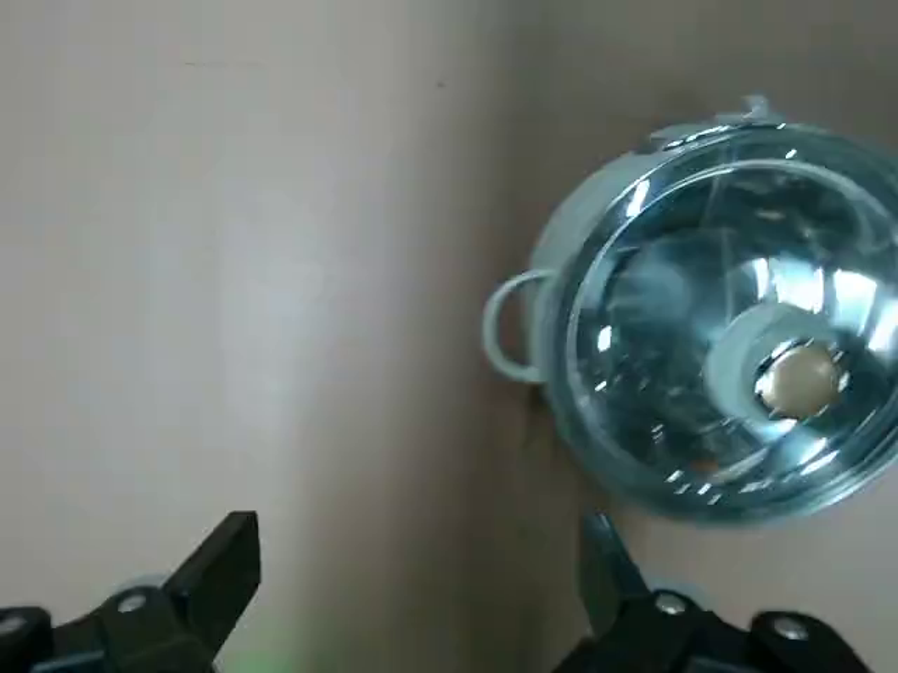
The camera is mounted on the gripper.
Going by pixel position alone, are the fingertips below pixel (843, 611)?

No.

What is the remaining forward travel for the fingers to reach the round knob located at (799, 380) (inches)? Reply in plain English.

Along the gripper's pointing direction, the round knob located at (799, 380) lies ahead of the fingertips by 4.1 inches.

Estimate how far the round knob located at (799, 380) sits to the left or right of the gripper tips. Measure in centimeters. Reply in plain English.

The arm's lateral step to align the jaws with the round knob located at (799, 380) is 17.0 centimeters to the right.

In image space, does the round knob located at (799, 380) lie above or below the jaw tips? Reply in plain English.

In the frame, the round knob located at (799, 380) is above the jaw tips.

